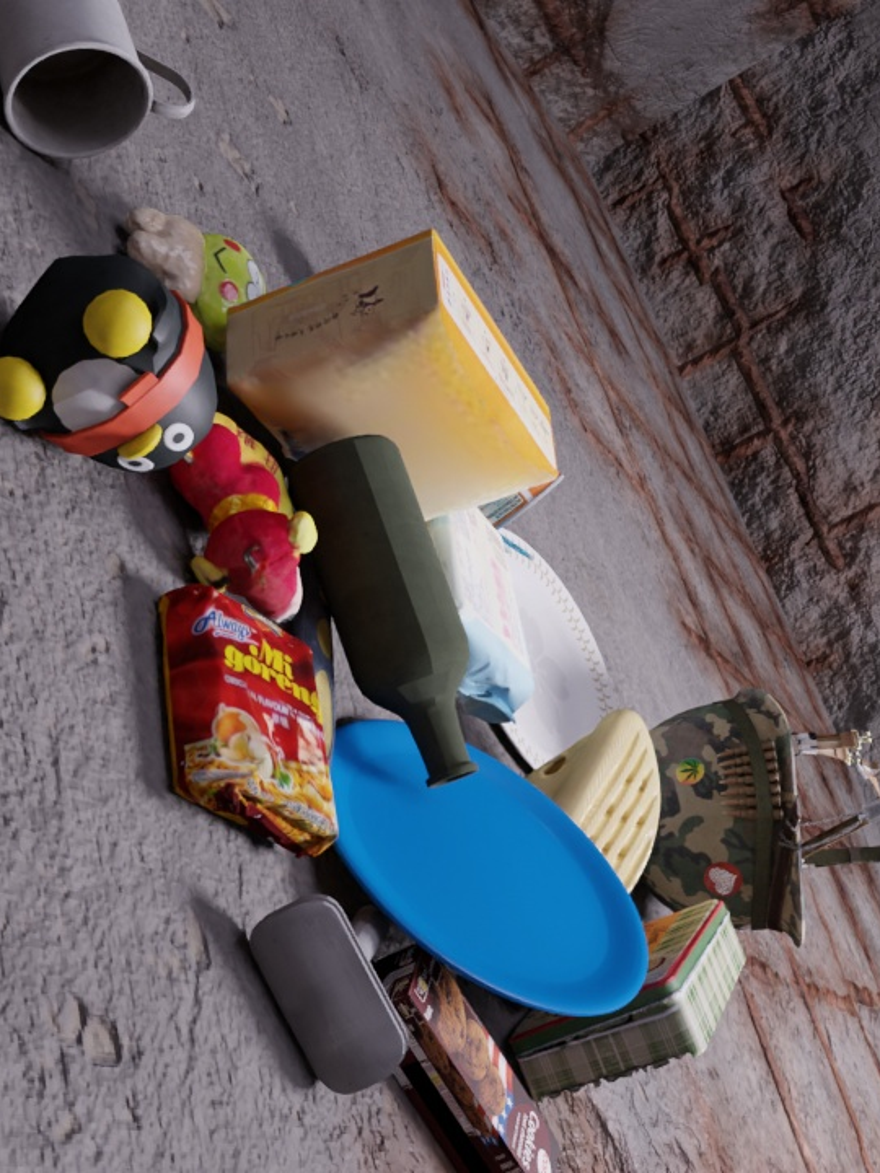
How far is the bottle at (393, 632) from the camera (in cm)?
87.9
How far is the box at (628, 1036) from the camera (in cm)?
95.2
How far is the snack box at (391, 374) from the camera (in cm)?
95.5
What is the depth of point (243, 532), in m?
0.80
